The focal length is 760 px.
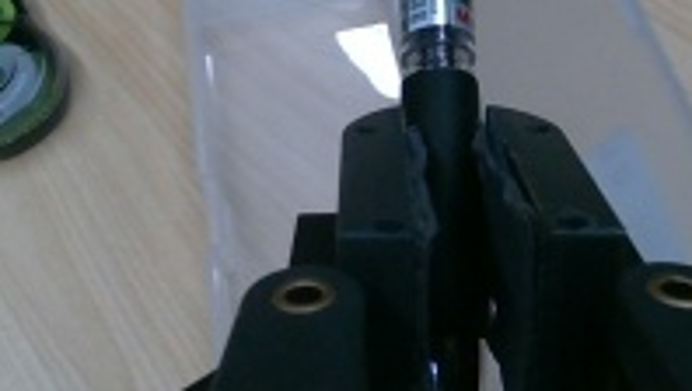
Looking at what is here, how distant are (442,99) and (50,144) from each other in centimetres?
19.2

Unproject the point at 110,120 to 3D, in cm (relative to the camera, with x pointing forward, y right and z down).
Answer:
(25.5, -7.8, -2.5)

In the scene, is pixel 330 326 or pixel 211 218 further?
pixel 211 218

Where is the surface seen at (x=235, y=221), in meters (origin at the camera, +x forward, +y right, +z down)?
(0.237, -0.033, 0.007)

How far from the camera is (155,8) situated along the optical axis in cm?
27.5

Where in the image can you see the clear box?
(309, 26)

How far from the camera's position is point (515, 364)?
0.082 metres

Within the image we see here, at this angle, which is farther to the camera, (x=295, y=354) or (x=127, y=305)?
(x=127, y=305)

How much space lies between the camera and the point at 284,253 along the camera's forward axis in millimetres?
230

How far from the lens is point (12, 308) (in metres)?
0.230

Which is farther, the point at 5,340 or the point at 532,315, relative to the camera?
the point at 5,340

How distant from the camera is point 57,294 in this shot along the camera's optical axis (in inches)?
9.08

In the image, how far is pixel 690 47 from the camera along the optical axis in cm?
25.1

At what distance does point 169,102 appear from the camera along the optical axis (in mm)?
257

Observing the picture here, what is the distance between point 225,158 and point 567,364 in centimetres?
18.2

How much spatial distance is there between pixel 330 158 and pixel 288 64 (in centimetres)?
4.0

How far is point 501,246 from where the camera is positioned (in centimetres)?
8.5

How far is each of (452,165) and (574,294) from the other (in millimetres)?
24
